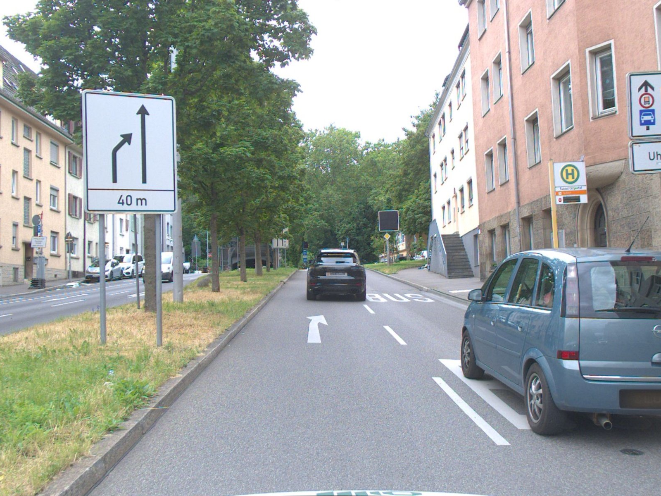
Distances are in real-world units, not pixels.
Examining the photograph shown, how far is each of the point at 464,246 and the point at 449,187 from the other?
6073 mm

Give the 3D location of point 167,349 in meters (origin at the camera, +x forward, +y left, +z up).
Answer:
(9.04, 2.20, -1.31)

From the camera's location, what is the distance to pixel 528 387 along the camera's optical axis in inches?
249

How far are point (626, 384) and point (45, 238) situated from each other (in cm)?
4496

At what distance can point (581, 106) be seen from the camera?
15.9 meters

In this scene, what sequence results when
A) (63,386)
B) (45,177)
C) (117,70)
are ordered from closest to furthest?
(63,386), (117,70), (45,177)

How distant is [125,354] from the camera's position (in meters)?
8.52

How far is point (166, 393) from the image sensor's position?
21.9ft

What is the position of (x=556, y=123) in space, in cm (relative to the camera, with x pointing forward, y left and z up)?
(1748, -595, 312)

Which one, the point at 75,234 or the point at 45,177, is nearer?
the point at 45,177

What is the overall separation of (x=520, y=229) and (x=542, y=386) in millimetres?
17216

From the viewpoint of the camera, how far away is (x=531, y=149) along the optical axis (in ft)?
71.0

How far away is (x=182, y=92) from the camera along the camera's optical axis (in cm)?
1355

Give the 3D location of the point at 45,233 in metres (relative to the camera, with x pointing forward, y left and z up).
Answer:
(44.62, 19.01, 0.92)

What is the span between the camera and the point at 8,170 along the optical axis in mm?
39373

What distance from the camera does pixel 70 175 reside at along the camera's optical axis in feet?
162

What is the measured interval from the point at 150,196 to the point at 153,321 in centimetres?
396

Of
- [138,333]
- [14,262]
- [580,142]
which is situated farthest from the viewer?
[14,262]

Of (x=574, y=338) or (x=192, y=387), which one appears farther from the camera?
(x=192, y=387)

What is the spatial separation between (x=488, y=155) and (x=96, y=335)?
1946 cm

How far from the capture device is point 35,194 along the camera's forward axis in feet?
142

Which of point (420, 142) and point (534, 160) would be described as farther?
point (420, 142)

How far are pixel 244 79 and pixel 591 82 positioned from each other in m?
8.16
